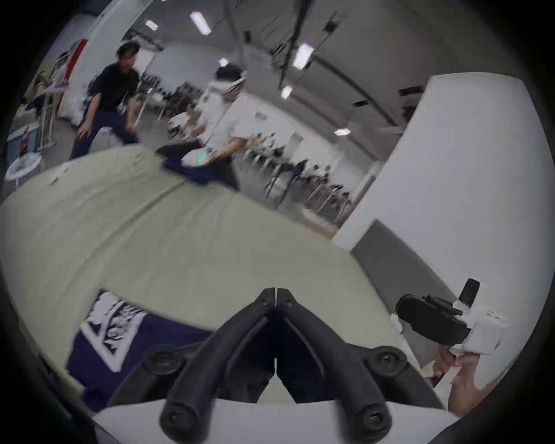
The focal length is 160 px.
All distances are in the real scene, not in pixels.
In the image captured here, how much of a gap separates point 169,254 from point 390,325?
1103 mm

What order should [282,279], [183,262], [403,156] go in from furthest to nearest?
[403,156]
[282,279]
[183,262]

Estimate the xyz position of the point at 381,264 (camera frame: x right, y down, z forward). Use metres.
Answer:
(0.747, 0.306, 1.016)

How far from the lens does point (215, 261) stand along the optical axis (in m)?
0.48

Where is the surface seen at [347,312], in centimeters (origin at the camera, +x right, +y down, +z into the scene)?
(30.2, 39.1, 60.3)

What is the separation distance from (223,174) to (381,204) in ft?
4.68

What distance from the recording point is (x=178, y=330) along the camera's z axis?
0.25m

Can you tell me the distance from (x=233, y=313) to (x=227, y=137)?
1.13 meters

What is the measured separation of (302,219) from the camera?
10.365 feet

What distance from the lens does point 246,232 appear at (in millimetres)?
723

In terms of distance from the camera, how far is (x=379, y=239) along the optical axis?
3.707 ft

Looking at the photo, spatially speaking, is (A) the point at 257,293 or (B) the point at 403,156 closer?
(A) the point at 257,293

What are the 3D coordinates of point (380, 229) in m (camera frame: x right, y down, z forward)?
(0.825, 0.056, 1.154)

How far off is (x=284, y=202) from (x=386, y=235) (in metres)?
2.67

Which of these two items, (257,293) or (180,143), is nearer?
(257,293)

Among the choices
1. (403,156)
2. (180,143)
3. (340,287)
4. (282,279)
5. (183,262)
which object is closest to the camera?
(183,262)

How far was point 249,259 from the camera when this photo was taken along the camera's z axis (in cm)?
58.1

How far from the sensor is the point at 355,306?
676 mm

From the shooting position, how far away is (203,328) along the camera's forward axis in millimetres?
289

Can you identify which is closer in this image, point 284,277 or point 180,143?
point 284,277

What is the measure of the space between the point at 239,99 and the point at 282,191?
7.691 feet

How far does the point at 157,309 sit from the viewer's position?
0.26 meters

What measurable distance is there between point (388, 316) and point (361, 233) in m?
0.89
